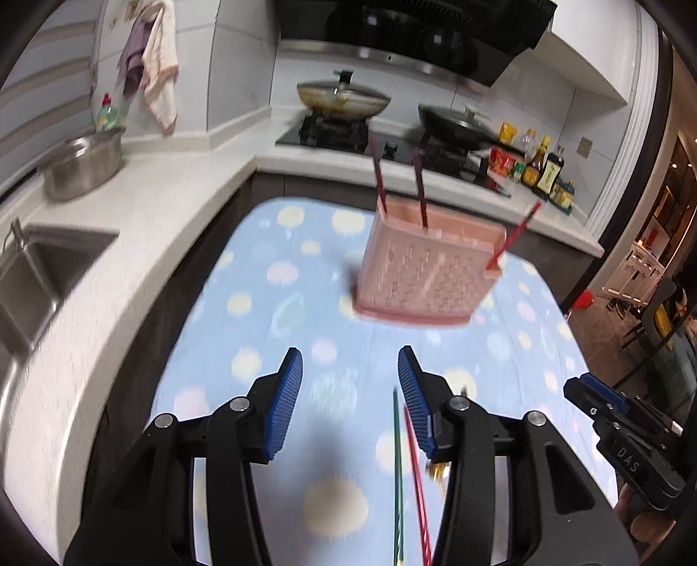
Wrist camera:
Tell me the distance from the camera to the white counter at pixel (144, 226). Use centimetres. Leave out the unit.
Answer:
31.8
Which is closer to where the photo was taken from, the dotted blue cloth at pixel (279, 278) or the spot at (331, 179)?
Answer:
dotted blue cloth at pixel (279, 278)
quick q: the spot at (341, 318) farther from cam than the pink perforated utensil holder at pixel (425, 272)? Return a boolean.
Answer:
true
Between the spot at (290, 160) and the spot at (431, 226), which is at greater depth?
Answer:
spot at (290, 160)
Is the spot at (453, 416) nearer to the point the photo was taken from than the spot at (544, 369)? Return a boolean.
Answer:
true
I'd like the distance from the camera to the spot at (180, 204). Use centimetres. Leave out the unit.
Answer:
37.3
